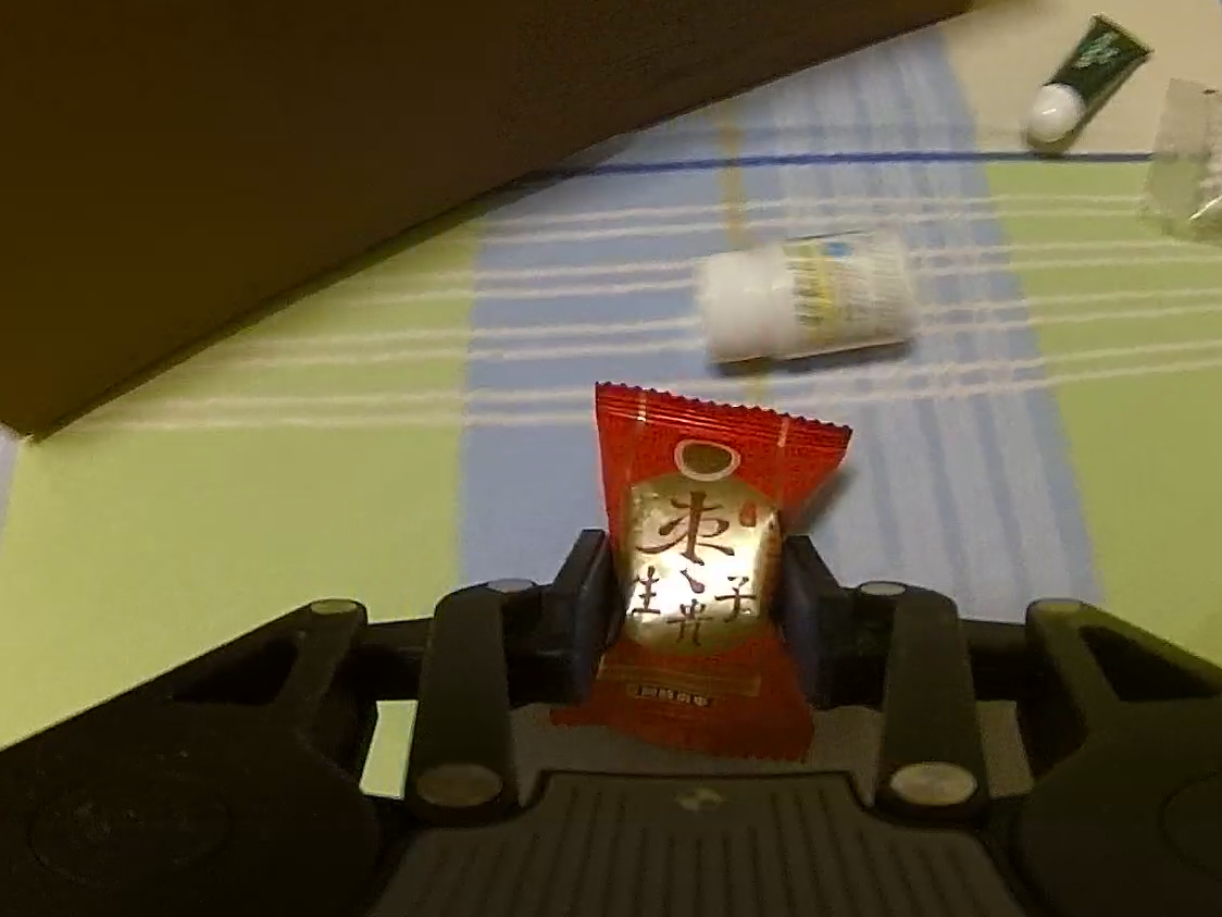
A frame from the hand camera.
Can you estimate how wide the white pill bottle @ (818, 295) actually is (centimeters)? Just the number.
2.6
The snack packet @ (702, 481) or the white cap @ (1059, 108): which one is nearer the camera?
snack packet
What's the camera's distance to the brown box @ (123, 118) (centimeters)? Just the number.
12.6
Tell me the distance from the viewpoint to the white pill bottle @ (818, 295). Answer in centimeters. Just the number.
17.4
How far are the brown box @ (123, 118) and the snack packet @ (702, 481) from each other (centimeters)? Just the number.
13.5
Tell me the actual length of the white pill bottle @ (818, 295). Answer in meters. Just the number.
0.048
